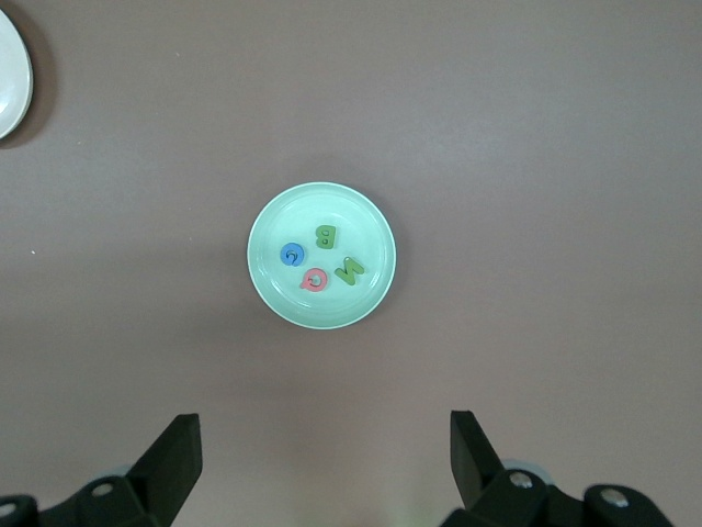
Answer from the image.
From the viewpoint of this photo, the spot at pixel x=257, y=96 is 55.8 cm away.
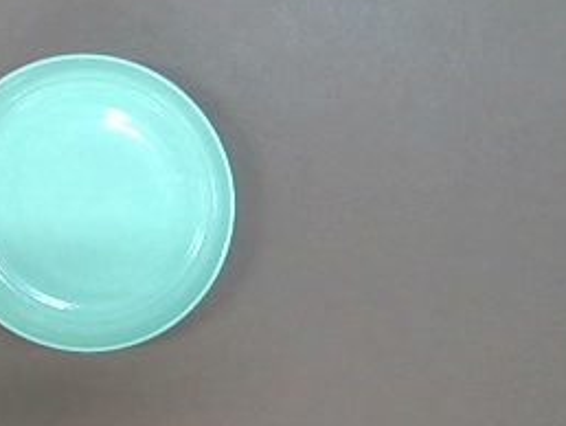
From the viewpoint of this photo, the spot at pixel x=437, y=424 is 62.8 cm away.
